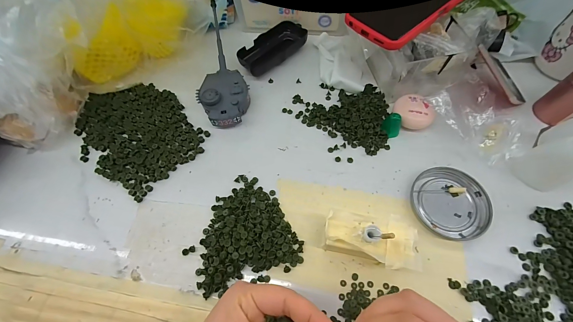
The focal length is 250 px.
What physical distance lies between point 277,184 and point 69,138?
28.2 centimetres

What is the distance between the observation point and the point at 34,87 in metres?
0.305

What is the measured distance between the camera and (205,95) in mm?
326

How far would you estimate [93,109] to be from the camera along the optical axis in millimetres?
359

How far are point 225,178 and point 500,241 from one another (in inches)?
11.94

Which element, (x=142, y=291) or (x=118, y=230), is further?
(x=118, y=230)

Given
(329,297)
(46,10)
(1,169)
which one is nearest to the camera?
(329,297)

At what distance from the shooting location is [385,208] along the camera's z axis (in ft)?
0.923

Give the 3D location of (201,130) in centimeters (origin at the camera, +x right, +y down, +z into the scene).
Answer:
(-11.4, -4.0, 33.7)

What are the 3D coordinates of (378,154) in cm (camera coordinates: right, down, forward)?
(11.3, -0.8, 31.2)

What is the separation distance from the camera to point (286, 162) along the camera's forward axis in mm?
315

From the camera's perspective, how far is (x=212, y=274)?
0.830ft

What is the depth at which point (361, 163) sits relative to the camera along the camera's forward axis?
12.06 inches

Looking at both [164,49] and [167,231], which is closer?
[167,231]

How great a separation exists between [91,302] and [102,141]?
193mm

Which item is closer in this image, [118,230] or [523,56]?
[118,230]

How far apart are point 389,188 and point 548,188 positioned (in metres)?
0.163

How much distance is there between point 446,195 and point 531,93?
0.651 feet

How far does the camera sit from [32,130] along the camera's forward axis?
1.047 feet

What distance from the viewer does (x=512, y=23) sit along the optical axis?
364 millimetres

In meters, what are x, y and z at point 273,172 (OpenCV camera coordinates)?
(-0.016, 0.014, 0.309)

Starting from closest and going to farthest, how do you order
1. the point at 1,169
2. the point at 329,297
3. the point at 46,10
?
the point at 329,297 < the point at 46,10 < the point at 1,169

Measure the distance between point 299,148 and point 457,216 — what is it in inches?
7.49
